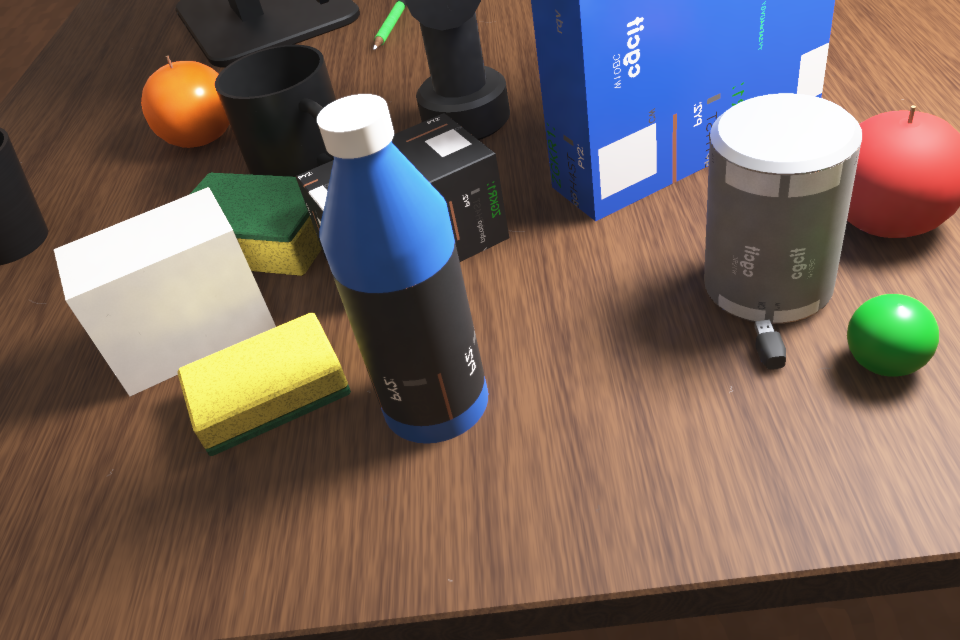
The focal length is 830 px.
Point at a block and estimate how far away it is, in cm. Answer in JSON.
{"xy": [163, 290], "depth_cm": 48.5}
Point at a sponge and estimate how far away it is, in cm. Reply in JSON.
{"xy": [261, 383], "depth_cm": 47.0}
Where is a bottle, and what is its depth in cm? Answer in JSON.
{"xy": [399, 277], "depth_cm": 37.1}
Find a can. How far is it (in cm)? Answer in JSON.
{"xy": [778, 205], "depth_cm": 41.6}
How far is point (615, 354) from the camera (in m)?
0.478
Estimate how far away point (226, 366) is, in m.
0.485
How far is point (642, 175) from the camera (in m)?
0.568
